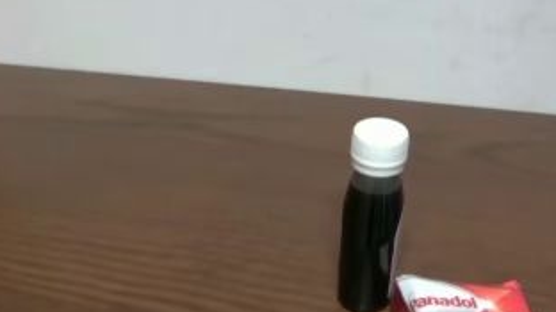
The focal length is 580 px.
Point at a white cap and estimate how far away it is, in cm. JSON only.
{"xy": [380, 141], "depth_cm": 29.7}
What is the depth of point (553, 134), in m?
0.556
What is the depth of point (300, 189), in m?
0.463
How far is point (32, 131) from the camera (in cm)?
54.6
